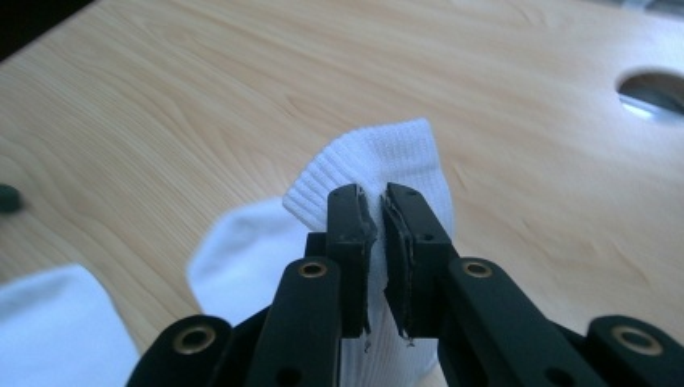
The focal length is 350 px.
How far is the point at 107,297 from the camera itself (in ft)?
0.69

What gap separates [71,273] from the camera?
8.44 inches

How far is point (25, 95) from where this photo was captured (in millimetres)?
338

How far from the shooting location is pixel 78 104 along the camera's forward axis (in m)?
0.32

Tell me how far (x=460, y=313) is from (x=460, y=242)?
147 millimetres

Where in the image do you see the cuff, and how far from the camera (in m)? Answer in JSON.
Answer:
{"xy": [379, 162], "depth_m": 0.133}

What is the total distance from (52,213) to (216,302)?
0.528 ft

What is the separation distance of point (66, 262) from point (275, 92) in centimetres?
19.2

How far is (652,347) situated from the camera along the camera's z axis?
0.05 meters

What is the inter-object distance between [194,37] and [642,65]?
37.5 centimetres

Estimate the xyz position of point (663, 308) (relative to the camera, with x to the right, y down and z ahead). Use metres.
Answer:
(0.158, 0.057, 0.171)

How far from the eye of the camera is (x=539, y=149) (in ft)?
0.74

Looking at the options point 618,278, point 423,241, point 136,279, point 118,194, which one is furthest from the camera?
point 118,194

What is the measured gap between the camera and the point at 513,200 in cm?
21.0

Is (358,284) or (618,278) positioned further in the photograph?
(618,278)

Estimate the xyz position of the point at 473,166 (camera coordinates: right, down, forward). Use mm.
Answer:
(85, -17, 226)

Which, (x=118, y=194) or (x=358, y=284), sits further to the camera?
(x=118, y=194)

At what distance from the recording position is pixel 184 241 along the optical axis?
0.756 feet
